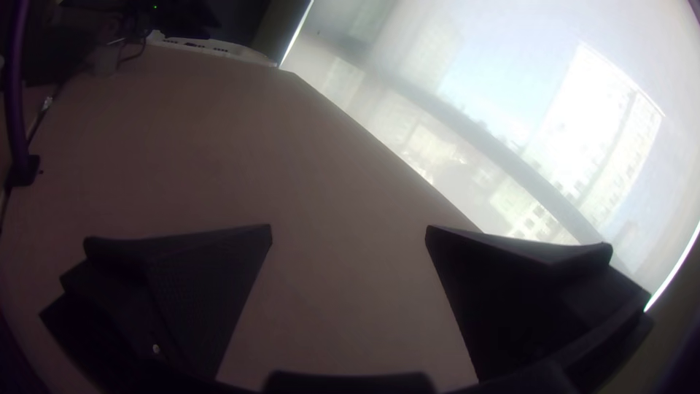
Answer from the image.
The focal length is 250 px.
The point at (x=229, y=279) is at a depth of 6.9 cm.
Between the point at (x=308, y=325) and the point at (x=229, y=279), the distance is 13.7 cm.
Measured in 3D, the distance from the point at (x=214, y=125) to the point at (x=526, y=290) is 41.2 cm.
The distance between the lens and the point at (x=363, y=155) is 53.2 cm.
From the viewpoint of this photo, the point at (x=461, y=352) is 19.6 cm away.
Measured from the camera, the point at (x=526, y=290) is 4.6 cm away.
The z-distance from the camera to the point at (x=214, y=125) is 35.0 cm.
Of the point at (x=308, y=325) and the point at (x=435, y=311), nearest the camera position is the point at (x=308, y=325).
